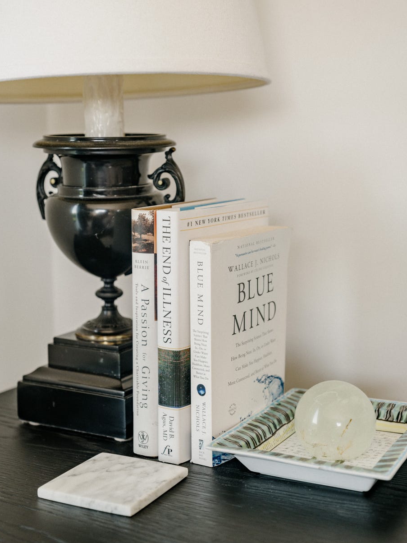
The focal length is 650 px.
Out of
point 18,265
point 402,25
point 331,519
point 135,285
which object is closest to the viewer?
point 331,519

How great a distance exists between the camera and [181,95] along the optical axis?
105 cm

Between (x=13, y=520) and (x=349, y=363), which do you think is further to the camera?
(x=349, y=363)

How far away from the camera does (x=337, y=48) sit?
101cm

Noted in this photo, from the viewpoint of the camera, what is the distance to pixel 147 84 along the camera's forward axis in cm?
107

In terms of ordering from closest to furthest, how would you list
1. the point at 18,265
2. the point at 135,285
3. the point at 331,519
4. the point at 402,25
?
1. the point at 331,519
2. the point at 135,285
3. the point at 402,25
4. the point at 18,265

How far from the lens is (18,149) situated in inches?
48.3

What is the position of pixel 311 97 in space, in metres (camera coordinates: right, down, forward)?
(0.17, -0.28, 1.04)

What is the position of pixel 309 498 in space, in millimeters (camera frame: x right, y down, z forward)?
(114, 243, 695)

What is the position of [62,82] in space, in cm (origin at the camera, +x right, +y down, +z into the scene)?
(-23, -31, 106)

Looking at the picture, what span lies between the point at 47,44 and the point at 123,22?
8 cm

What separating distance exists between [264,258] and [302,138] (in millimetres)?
292

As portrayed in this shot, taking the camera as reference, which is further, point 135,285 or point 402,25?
point 402,25

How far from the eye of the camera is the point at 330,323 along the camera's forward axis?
1.09 m

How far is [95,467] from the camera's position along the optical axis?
0.76 meters

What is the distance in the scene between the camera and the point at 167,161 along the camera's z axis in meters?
0.90

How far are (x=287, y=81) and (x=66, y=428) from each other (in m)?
0.64

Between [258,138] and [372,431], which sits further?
[258,138]

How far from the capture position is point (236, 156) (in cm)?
113

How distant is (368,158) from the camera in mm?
1012

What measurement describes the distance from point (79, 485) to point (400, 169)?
2.12ft

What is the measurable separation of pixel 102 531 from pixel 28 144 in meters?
0.83

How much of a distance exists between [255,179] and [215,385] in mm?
457
